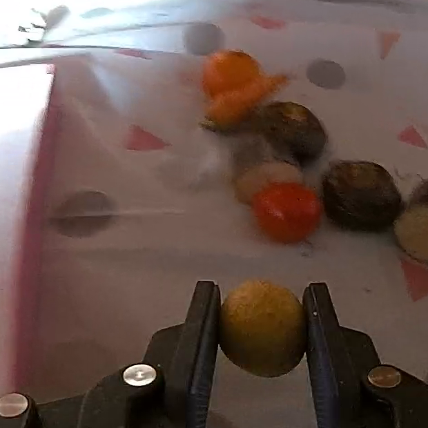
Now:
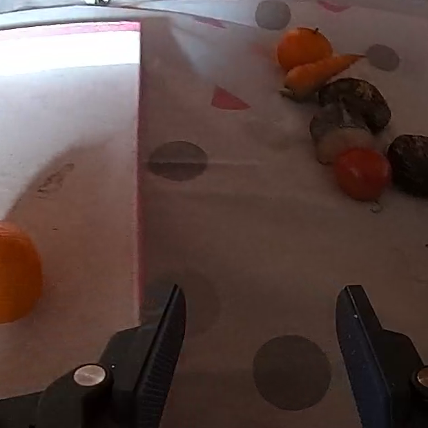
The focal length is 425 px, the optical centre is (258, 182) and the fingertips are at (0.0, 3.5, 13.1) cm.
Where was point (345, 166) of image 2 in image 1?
[267, 207]
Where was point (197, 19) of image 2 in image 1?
[119, 52]
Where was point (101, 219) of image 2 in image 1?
[2, 285]
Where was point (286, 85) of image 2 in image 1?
[208, 117]
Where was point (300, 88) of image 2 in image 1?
[223, 119]
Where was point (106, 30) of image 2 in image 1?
[23, 74]
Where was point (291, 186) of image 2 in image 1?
[207, 233]
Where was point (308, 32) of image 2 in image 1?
[234, 56]
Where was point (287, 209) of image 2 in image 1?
[199, 262]
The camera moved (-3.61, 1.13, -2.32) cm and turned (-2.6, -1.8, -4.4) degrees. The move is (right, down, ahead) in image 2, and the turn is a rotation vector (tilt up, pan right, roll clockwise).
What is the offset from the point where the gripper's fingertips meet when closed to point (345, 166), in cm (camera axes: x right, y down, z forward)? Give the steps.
Same point in image 1: (267, 207)
Lens distortion: small
Without the rotation = (267, 207) rotated by (2.6, 1.8, 4.4) degrees = (279, 189)
Parallax in x = 279 − 345 = -66 px
Pixels from centre = 279 − 258 = 21 px
Depth = (focal length × move right − pixels from centre × move ahead) ÷ parallax = (425 × (-3.61) − 21 × (-2.32)) ÷ (-66) = (-1534.25 − (-48.72)) ÷ (-66) = -1485.53 ÷ (-66) = 22.5 cm
Right of the camera = (x − centre x) × depth ÷ focal length = (345 − 258) × 22.5 ÷ 425 = 4.6 cm
Down from the camera = (y − centre y) × depth ÷ focal length = (166 − 182) × 22.5 ÷ 425 = -0.8 cm
From the fingertips = (right, down, depth) − fingertips = (4.6, -0.8, 22.5) − (0.0, 3.5, 13.1) = (4.6, -4.3, 9.4) cm
Would closing now pinch that exact spot? no
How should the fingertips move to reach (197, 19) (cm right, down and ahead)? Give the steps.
Same point in image 1: (119, 52)
Lens distortion: too large to triangulate
Estimated depth ≈ 31.1 cm
Right of the camera ≈ -4.7 cm
Down from the camera ≈ -12.6 cm
From the fingertips = (right, down, depth) − fingertips = (-4.7, -12.6, 31.1) − (0.0, 3.5, 13.1) = (-4.7, -16.1, 18.0) cm
Would closing now pinch that exact spot? no
